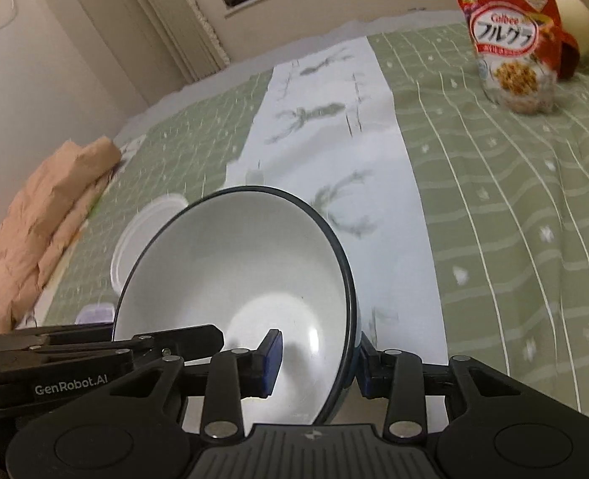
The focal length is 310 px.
How far away does the spot at pixel (429, 65) sit from the point where this was shot?
=> 54.8 centimetres.
I want to know how far the spot at pixel (70, 364) is from the camera.
=> 9.7 centimetres.
How far does the spot at pixel (234, 19) lie from the point of view of this shot?
=> 176.1 centimetres.
What's the depth to the spot at pixel (367, 220)?
=> 34.6 centimetres.
